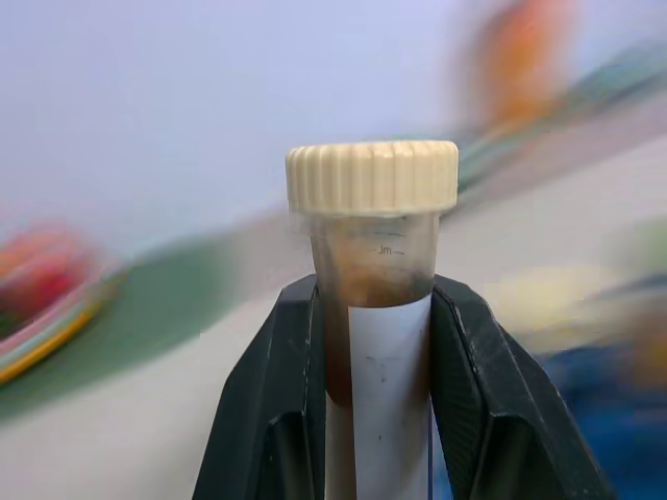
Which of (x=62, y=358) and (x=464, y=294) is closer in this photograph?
(x=464, y=294)

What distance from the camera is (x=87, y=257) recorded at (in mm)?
495

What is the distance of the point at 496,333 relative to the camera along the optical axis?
0.225 ft

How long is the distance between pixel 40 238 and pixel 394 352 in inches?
20.58

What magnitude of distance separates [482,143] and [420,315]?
0.545m

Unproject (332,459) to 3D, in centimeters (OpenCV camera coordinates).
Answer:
(0.0, 4.5, 8.8)

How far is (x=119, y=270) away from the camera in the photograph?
50.9cm

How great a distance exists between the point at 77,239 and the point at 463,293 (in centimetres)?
52.0

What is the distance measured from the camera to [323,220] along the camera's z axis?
75mm

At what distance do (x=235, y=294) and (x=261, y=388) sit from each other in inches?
14.02

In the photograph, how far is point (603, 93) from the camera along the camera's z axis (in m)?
0.557

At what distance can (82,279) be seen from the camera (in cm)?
44.4

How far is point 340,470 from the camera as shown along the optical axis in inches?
3.43

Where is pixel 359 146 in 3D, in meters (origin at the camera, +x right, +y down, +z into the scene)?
(0.004, -0.018, 0.070)

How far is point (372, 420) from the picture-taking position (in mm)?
80

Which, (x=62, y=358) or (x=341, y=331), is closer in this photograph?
(x=341, y=331)

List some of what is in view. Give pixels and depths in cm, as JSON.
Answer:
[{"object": "cream-capped test tube", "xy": [372, 255], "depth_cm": 7.4}]
